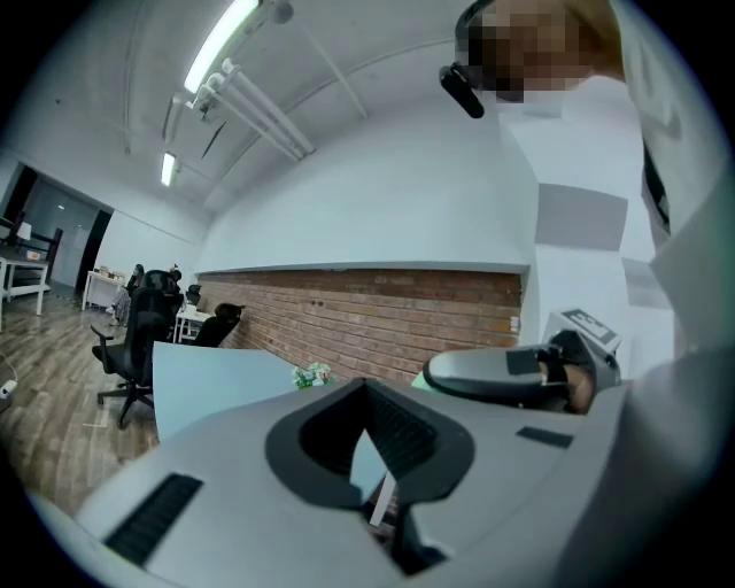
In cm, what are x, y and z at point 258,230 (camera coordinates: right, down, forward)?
(-110.8, -64.6, 155.9)

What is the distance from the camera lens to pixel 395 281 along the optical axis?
2.907ft

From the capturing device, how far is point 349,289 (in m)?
1.010

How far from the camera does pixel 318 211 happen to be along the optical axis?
44.50 inches

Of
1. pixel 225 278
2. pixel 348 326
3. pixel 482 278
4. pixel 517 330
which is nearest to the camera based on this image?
pixel 517 330

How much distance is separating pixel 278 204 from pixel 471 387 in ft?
6.312

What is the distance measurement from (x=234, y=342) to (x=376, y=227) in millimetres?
1819

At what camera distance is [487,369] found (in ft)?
0.298

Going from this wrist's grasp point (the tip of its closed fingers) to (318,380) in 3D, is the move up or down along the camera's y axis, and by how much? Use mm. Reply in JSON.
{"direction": "down", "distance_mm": 245}

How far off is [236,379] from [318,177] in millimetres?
1527

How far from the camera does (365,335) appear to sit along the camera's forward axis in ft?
2.911

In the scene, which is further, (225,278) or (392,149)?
(225,278)

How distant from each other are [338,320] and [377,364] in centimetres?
33.8

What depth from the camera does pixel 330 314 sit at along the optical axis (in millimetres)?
1031

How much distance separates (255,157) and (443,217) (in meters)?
2.811

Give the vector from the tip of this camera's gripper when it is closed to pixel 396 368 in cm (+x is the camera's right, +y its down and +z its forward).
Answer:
(13.3, 30.1, 66.1)

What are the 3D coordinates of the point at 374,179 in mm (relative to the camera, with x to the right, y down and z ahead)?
(50, -701, 960)

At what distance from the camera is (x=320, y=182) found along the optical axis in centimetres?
123.9

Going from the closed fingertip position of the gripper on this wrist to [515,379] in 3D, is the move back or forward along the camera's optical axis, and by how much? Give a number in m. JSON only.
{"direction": "back", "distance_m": 0.032}

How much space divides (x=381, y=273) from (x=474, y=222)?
519mm

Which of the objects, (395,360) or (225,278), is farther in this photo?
(225,278)

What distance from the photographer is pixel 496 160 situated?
63.3 cm

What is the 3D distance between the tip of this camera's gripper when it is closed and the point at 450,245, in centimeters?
69.5

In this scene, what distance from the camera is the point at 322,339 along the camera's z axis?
101.2cm

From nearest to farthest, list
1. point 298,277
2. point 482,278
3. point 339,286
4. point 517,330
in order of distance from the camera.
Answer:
1. point 517,330
2. point 482,278
3. point 339,286
4. point 298,277

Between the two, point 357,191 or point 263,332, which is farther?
point 263,332

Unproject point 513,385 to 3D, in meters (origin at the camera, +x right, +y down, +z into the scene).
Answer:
(0.087, 0.055, 0.077)
